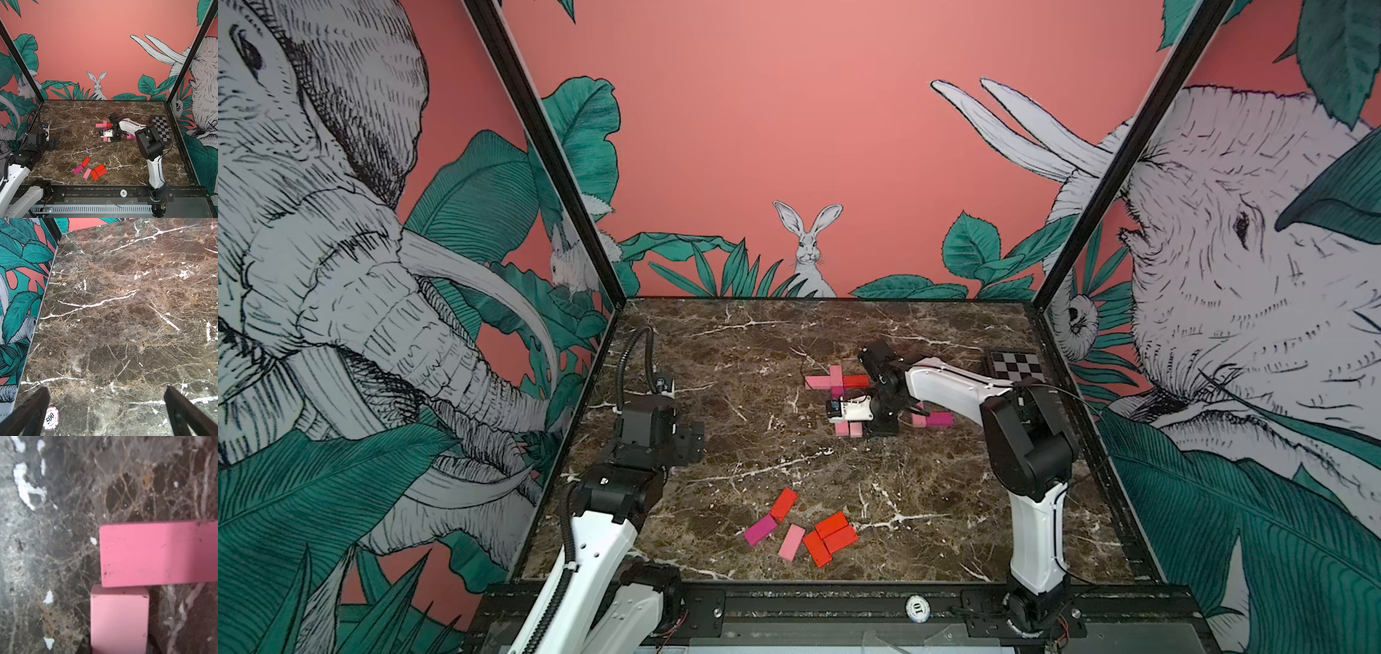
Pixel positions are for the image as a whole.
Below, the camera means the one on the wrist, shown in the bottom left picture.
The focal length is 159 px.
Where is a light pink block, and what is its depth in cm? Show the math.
Location: (120, 619)
Edges: (90, 636), (148, 638)
Size in pixels = √((148 - 90)² + (638 - 636)²) = 58 px
Actual size ≈ 3.0 cm
Depth = focal length · actual size / size in pixels = 159 · 3.0 / 58 = 8.2 cm
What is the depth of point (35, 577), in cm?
9.0
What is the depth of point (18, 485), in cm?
8.0
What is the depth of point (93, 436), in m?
0.077
